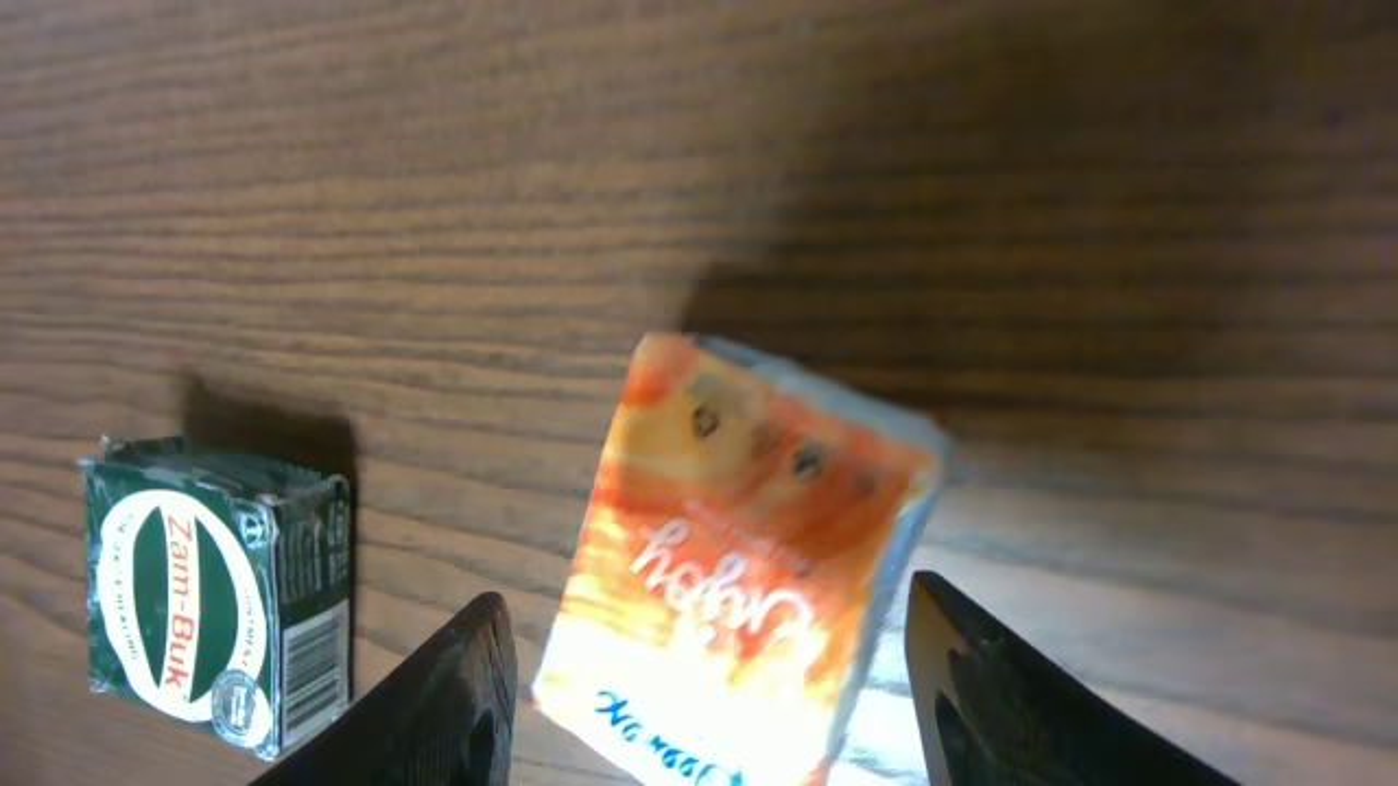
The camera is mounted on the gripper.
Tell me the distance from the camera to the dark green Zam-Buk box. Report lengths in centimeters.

16.0 cm.

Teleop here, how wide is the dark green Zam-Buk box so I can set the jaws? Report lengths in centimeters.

6.7 cm.

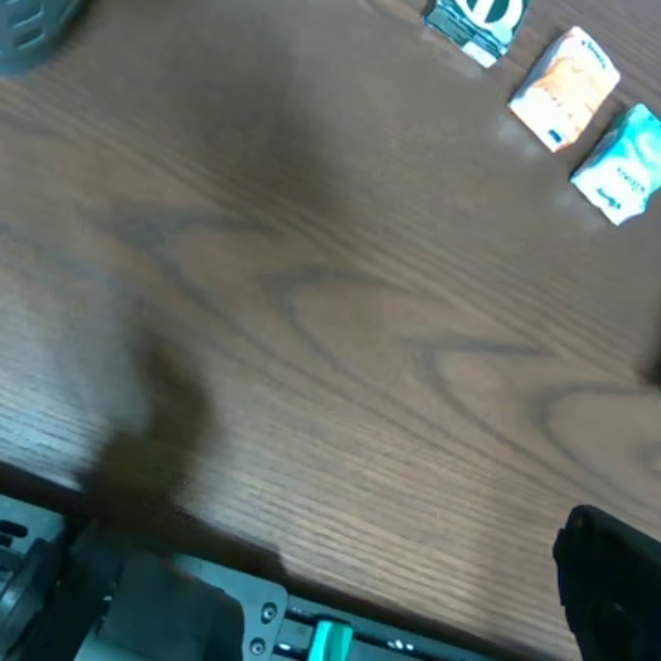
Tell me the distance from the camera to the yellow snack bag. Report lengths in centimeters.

42.4 cm.

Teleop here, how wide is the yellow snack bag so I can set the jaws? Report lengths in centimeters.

5.4 cm.

